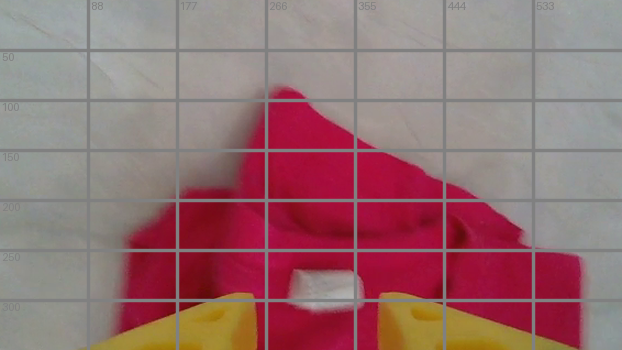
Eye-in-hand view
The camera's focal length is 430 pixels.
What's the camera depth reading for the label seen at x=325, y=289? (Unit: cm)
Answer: 17.9 centimetres
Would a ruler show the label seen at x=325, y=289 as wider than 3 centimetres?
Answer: No
